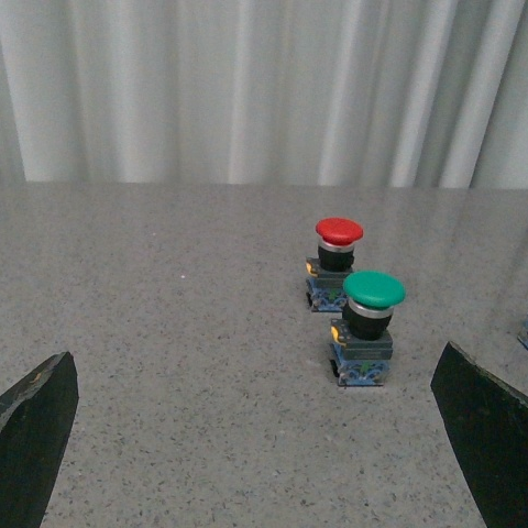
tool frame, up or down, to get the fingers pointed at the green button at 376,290 down
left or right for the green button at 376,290 right
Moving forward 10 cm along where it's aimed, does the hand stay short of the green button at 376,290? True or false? true
